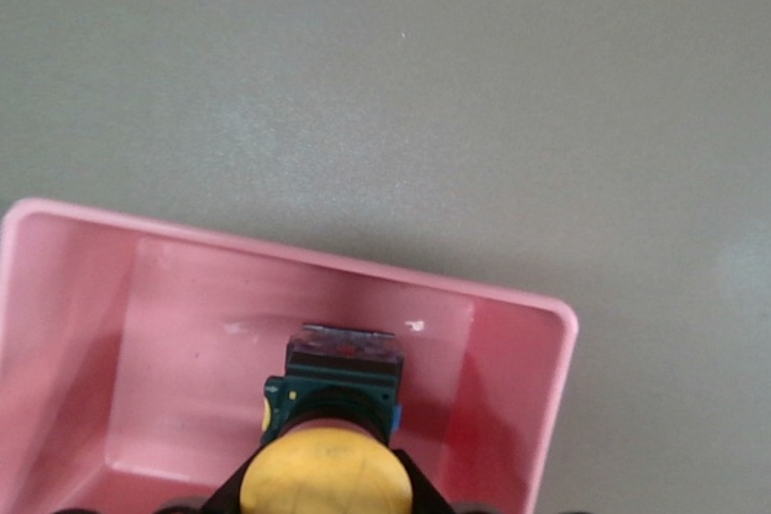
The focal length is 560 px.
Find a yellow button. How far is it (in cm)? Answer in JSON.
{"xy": [327, 494], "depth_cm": 12.3}
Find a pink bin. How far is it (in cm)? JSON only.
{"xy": [141, 332], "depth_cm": 20.4}
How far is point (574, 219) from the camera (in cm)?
21.4
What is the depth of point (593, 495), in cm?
22.6
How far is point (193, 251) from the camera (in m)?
0.202
